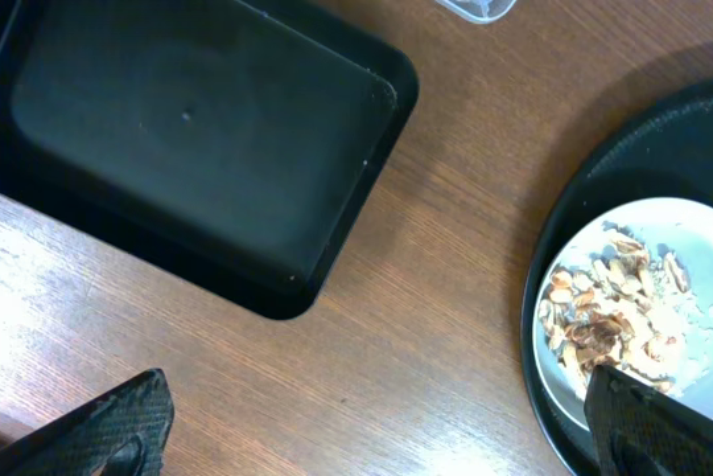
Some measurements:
Fingertips to the black tray at [708, 150], what's the distance? -> 355 mm
How far to the left or right of where the gripper is pointing is the plate at [679, 226]? -> 225 mm right
fingertips to the plate at [679, 226], forward component along the gripper's axis only? -> 224 mm
